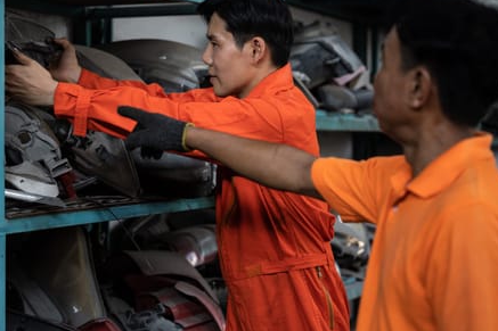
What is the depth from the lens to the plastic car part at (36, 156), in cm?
215.2
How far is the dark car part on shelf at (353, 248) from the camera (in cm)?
382.2
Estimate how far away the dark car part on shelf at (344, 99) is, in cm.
388.7
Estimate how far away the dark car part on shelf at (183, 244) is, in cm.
315.2
